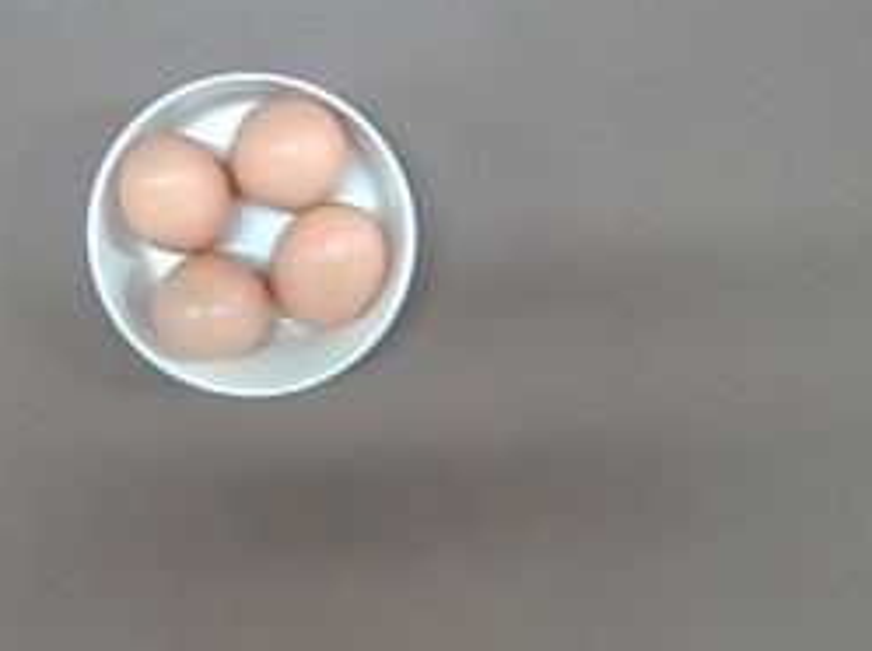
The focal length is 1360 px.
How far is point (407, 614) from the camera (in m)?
0.569
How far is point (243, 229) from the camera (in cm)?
51.5
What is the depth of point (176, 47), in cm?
52.5
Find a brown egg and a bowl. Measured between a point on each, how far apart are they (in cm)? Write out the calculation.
Brown egg: at (327, 267), depth: about 49.0 cm
Bowl: at (295, 355), depth: about 51.3 cm
Offset across the image: about 3.4 cm
Depth offset = 51.3 - 49.0 = 2.3 cm
Total distance = sqrt(offset across the image^2 + depth offset^2) = sqrt(3.4^2 + 2.3^2) = 4.1 cm
